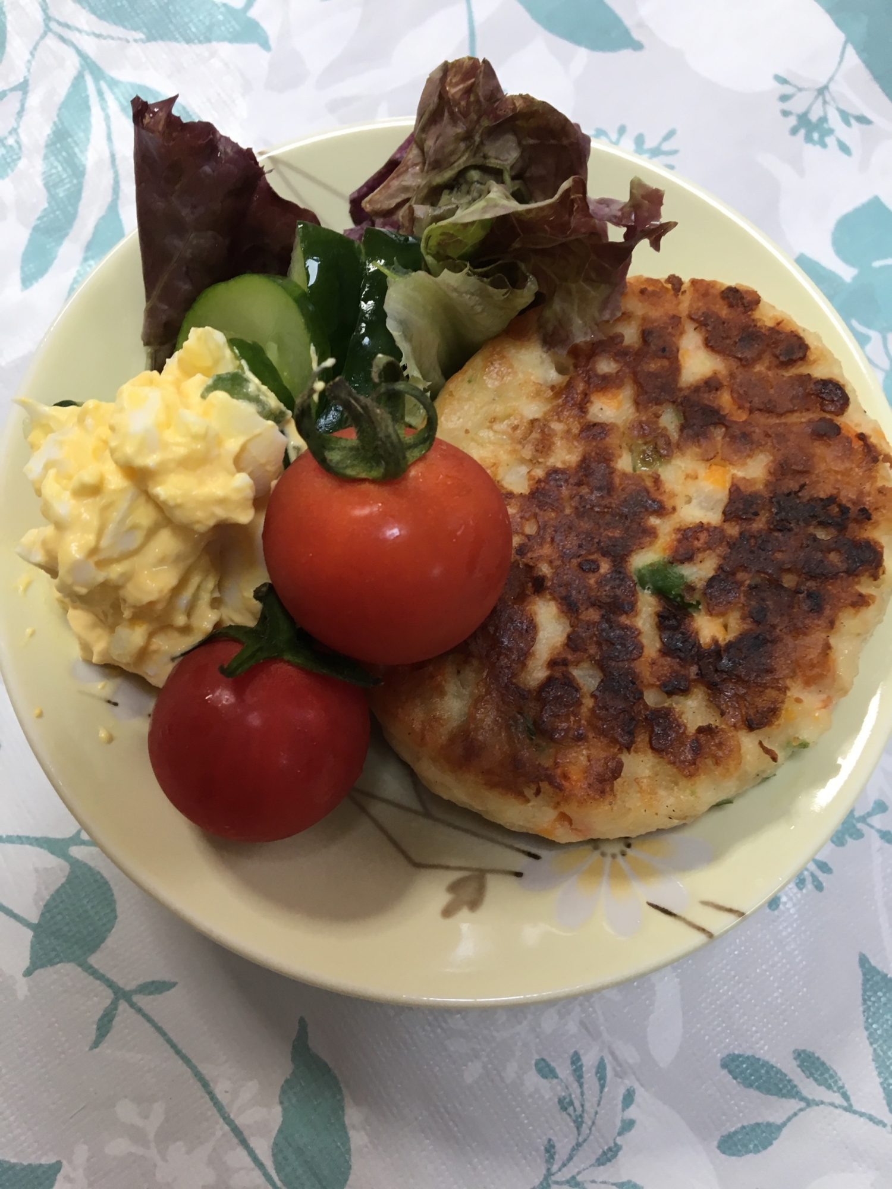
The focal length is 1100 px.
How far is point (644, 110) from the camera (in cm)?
25.5
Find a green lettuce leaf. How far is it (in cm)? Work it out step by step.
Pixel: (501, 222)
Opposite edges: (451, 63), (553, 348)
Apparent size = sqrt((553 - 451)^2 + (348 - 63)^2) = 303 px
Physical size ≈ 5.1 cm
Distance = focal length * physical size / apparent size = 1100 * 5.1 / 303 = 18.5 cm
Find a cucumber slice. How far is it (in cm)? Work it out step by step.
Pixel: (264, 322)
Opposite edges: (202, 292), (327, 353)
Apparent size = sqrt((327 - 202)^2 + (353 - 292)^2) = 139 px
Physical size ≈ 2.3 cm
Distance = focal length * physical size / apparent size = 1100 * 2.3 / 139 = 18.2 cm
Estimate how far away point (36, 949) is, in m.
0.199
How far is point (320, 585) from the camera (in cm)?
14.7
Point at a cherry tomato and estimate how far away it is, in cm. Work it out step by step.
Pixel: (389, 554)
Opposite edges: (267, 559), (510, 549)
Apparent size = sqrt((510 - 267)^2 + (559 - 549)^2) = 243 px
Physical size ≈ 3.2 cm
Distance = focal length * physical size / apparent size = 1100 * 3.2 / 243 = 14.5 cm
